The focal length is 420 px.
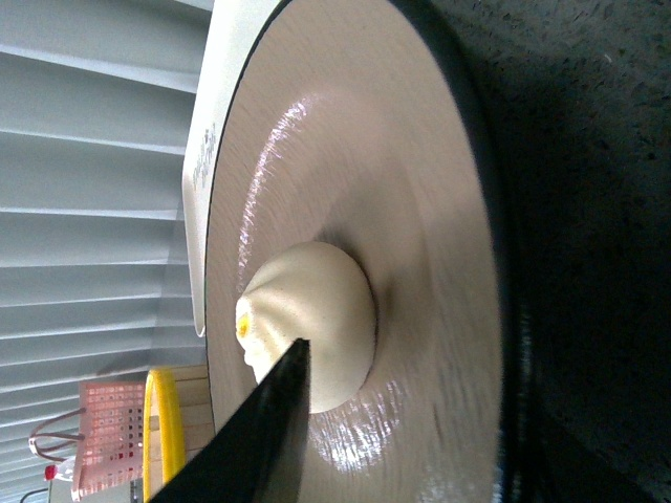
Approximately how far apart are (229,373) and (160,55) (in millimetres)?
441

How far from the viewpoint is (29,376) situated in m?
1.117

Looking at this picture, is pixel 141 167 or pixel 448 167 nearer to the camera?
pixel 448 167

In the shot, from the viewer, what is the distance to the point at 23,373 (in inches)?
42.94

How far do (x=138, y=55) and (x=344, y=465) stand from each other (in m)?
0.523

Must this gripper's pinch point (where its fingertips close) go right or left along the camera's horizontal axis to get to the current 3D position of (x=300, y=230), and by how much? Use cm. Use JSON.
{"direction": "left", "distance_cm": 2.4}

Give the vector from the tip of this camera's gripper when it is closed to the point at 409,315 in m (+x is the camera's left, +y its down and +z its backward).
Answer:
(-0.013, -0.005, -0.020)

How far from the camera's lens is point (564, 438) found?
0.218 feet

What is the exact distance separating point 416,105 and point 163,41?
523 millimetres

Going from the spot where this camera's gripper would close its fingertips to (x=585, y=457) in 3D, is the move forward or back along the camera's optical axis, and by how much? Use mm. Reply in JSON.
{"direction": "back", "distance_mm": 37}

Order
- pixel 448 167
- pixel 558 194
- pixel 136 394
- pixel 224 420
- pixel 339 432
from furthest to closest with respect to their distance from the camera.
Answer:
pixel 136 394 > pixel 224 420 > pixel 339 432 > pixel 558 194 > pixel 448 167

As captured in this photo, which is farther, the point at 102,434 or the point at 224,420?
the point at 102,434

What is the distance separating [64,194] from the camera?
647 millimetres

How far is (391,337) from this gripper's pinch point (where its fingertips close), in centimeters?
2.8

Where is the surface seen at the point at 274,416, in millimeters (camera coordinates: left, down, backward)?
(10, 27, -71)

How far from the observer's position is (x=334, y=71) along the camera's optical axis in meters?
0.128

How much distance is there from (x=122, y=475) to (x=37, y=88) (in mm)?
963

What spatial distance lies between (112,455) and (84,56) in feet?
3.212

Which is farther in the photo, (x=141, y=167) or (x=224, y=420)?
(x=141, y=167)

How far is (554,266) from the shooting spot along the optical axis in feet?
0.348

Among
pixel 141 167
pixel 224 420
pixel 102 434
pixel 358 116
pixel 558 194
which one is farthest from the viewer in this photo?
pixel 102 434

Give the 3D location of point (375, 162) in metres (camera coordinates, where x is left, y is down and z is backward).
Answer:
(-0.013, -0.030, -0.132)

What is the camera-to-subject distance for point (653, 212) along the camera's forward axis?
87 millimetres

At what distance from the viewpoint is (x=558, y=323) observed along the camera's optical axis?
4.12 inches

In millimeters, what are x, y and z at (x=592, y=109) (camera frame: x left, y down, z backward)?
(-61, -35, -98)

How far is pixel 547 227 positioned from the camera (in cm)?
10.8

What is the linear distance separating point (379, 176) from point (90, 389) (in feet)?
4.095
